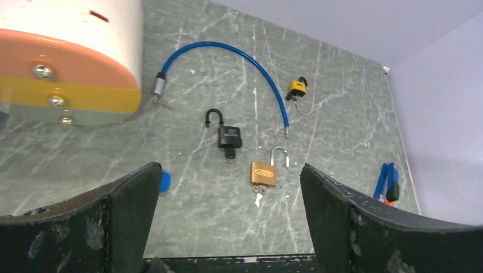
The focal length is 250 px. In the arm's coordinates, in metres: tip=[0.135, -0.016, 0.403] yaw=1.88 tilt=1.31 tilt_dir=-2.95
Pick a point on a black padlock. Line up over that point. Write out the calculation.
Black padlock: at (228, 132)
Where the gripper would land: (153, 215)
Offset right in the image ≈ 0.140 m
Offset up in the image ≈ 0.196 m
Image right, in the arm's axes = (cos(yaw), sin(yaw)) = (cos(1.88), sin(1.88)) = (-0.304, 0.953)
Image up, in the arm's axes = (-sin(yaw), cos(yaw)) = (-0.953, -0.304)
Move = offset right × image right + offset up × image up = 0.140 × (-0.304, 0.953) + 0.196 × (-0.953, -0.304) = (-0.229, 0.074) m
Goal = tip + move = (0.135, -0.016) + (-0.229, 0.074) = (-0.094, 0.058) m
Length of the move = √((-0.229)² + 0.074²) = 0.241 m
Lined up already (within 0.02 m)? 0.241 ≥ 0.02, so no
